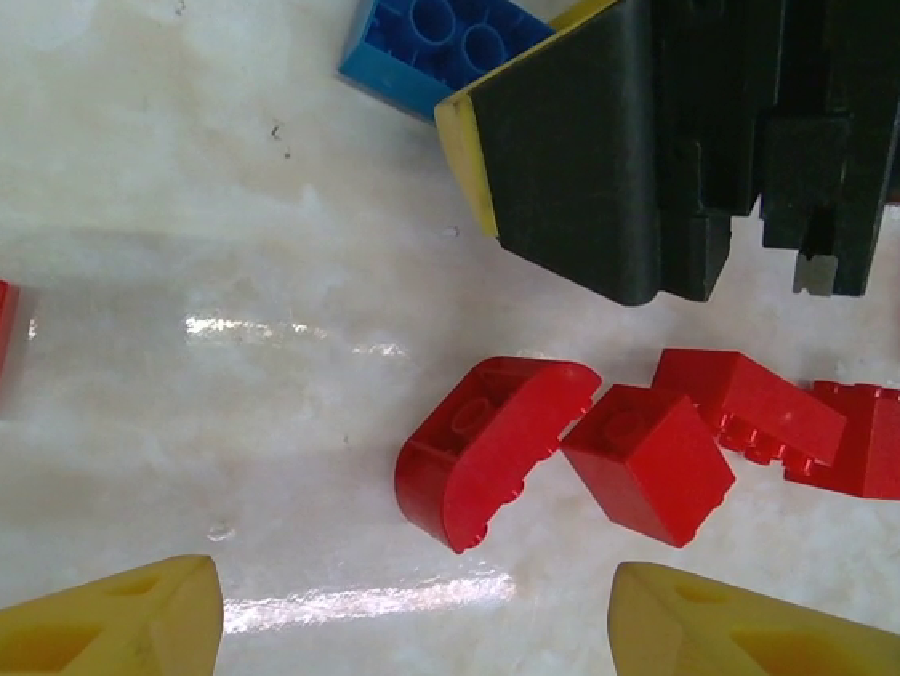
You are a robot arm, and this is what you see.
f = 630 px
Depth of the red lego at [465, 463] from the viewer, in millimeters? Roughly 161 millimeters from the viewpoint.
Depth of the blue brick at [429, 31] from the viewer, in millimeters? Roughly 166 millimeters from the viewpoint.
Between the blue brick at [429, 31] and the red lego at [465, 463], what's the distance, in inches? Estimated: 4.5 inches.
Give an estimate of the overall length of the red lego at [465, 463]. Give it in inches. I'd guess 2.3 inches.
